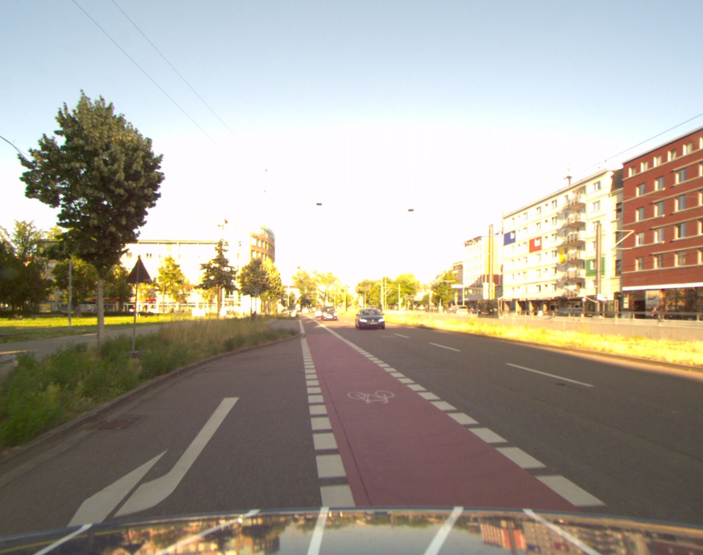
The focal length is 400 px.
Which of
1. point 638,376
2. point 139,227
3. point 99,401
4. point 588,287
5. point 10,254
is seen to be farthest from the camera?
point 588,287

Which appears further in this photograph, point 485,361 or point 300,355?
point 300,355

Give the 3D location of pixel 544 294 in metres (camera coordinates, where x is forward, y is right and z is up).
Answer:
(71.72, 33.35, -3.35)

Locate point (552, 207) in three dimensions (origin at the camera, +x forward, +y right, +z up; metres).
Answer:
(70.75, 33.54, 11.44)

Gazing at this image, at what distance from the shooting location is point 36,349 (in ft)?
40.3

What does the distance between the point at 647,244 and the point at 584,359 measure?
4989 cm

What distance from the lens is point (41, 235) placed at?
55.6 meters

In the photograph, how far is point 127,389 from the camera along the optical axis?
7.10 meters

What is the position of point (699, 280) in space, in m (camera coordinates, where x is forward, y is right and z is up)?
(44.84, 36.65, -0.59)

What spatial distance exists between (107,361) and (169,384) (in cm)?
177

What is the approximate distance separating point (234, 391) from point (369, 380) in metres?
2.92

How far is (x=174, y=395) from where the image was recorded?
734cm

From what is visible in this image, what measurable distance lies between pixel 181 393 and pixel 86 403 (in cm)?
178

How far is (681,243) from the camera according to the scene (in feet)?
154

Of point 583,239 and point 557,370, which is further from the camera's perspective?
point 583,239

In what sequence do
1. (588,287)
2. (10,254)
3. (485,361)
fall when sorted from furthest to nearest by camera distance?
(588,287)
(10,254)
(485,361)

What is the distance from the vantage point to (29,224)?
56794mm

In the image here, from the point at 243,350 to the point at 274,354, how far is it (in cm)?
116

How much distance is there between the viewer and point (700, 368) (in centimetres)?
900

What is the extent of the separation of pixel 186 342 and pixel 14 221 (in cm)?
6233

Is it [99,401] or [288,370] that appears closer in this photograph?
[99,401]

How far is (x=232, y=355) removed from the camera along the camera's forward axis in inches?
496

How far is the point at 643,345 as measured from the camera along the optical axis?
47.7 ft
